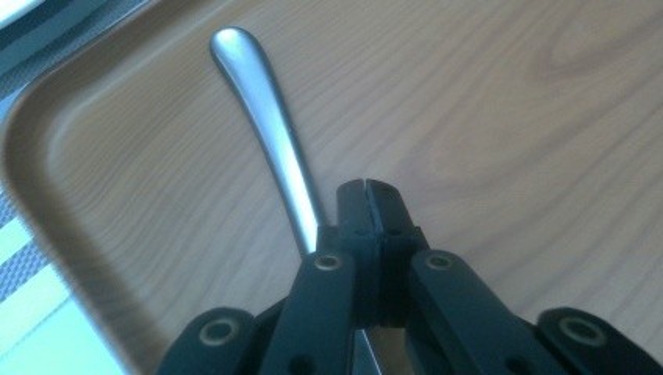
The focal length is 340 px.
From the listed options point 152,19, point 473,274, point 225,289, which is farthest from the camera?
point 152,19

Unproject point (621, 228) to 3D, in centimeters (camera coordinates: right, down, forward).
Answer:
(10.1, 1.4, 11.7)

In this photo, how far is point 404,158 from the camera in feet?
0.41

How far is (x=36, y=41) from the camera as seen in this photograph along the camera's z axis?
140 mm

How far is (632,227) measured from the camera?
11.7 centimetres

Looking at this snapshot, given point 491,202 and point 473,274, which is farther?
point 491,202

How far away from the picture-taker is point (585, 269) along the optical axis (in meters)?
0.11

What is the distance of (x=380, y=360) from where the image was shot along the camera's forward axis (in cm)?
8.8

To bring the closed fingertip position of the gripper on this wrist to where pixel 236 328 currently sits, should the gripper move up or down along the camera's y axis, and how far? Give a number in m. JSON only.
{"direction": "down", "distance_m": 0.016}

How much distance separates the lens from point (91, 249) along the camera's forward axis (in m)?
0.11

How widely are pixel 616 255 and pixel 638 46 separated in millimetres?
87

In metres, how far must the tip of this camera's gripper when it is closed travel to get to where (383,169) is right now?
0.02

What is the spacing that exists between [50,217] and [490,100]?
0.528 feet

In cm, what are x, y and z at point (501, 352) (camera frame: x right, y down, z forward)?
(2.5, 2.4, 5.0)

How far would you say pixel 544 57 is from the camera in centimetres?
13.4

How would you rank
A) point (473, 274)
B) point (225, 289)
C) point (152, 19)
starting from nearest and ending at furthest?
point (473, 274) < point (225, 289) < point (152, 19)

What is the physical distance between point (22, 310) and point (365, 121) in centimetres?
13.3

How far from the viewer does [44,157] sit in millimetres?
120

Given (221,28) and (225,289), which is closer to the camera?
(225,289)

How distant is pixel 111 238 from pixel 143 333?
0.112 feet

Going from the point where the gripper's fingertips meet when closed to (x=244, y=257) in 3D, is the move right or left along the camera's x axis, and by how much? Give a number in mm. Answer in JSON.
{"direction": "left", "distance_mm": 39}

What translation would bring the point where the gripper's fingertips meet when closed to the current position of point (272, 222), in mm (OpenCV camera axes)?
(-30, 5, 4)

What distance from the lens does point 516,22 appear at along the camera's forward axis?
139 mm

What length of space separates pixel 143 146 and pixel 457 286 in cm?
11.6

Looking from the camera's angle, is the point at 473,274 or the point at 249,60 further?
the point at 249,60

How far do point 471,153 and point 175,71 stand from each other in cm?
11.8

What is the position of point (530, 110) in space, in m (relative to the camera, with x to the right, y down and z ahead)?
(0.076, -0.030, 0.128)
